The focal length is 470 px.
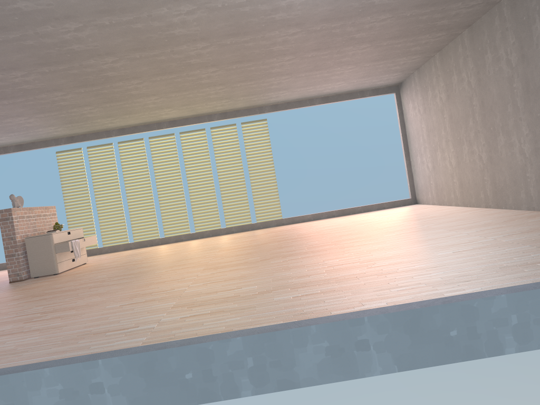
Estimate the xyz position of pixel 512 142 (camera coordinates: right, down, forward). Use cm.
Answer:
(294, -73, 567)

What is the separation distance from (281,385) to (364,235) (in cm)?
397

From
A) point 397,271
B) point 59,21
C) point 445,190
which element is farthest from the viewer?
point 445,190

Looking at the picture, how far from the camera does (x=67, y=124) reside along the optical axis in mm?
8321

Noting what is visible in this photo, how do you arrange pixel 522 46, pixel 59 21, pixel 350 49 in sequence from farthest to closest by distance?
1. pixel 350 49
2. pixel 522 46
3. pixel 59 21

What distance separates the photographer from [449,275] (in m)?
2.90

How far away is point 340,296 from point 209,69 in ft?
14.6

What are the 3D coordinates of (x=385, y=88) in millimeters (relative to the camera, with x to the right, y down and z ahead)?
(2363, -2330, 9590)

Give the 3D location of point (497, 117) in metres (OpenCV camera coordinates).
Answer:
(2.88, -1.07, 5.93)

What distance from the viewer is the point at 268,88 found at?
805 cm

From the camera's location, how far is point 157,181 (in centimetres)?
959

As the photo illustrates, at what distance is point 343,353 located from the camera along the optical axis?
1.83 meters

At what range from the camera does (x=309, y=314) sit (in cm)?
252

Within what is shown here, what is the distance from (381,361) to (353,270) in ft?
5.73

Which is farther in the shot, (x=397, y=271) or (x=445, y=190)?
(x=445, y=190)

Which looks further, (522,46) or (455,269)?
(522,46)

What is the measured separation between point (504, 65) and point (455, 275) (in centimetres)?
379

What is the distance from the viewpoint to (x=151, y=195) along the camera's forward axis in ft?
31.5

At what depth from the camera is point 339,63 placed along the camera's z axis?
7.10 meters

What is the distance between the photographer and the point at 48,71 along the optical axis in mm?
5406

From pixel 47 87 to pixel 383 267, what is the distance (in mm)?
4878

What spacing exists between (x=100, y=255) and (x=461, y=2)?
758cm
